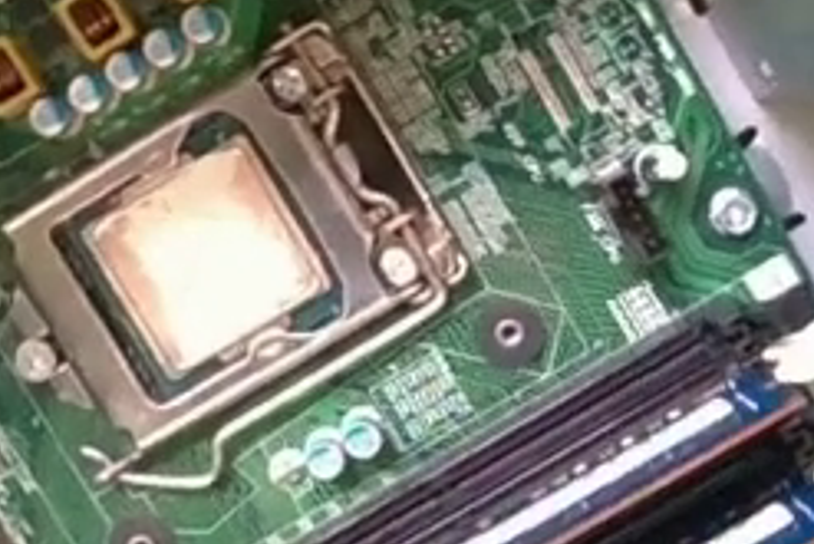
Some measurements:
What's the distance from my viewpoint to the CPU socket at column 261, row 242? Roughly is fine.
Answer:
~22 centimeters.
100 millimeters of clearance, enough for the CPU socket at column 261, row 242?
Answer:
Yes.
